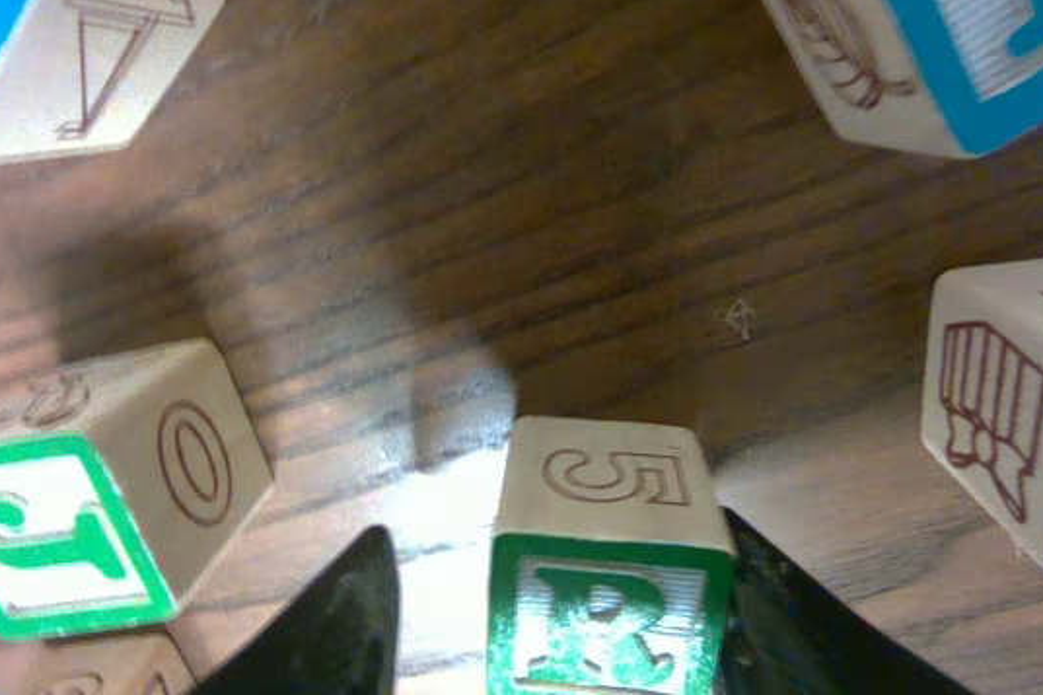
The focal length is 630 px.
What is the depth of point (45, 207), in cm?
9.7
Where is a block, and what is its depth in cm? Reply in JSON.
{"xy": [610, 542], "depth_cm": 7.8}
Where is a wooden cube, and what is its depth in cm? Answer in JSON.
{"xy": [92, 491], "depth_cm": 7.9}
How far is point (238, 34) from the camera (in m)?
0.086
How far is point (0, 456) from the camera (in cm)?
7.8
